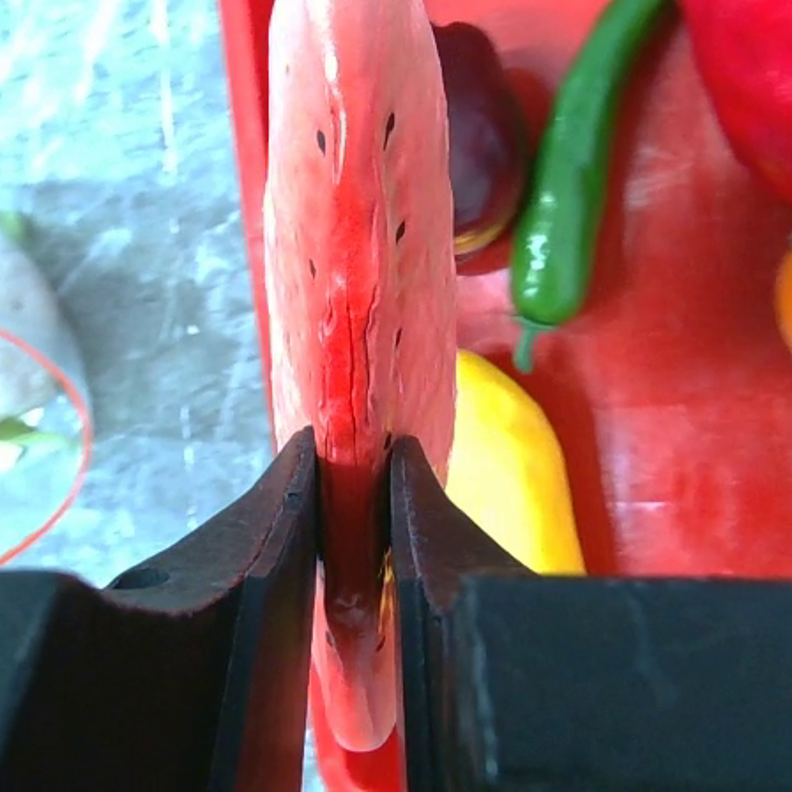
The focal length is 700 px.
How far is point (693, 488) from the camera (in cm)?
25.8
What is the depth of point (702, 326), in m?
0.250
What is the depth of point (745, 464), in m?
0.249
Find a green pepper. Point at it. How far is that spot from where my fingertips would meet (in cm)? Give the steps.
Where the fingertips would meet: pixel (356, 450), depth ≈ 14.9 cm
Green pepper: pixel (557, 225), depth ≈ 24.2 cm
Forward = object depth − fingertip depth = 24.2 − 14.9 = 9.3 cm
Right of the fingertips ≈ 6.7 cm
Down from the fingertips ≈ -6.7 cm
Total distance = √(forward² + right² + down²) = √(9.3² + 6.7² + (-6.7)²) = 13.3 cm
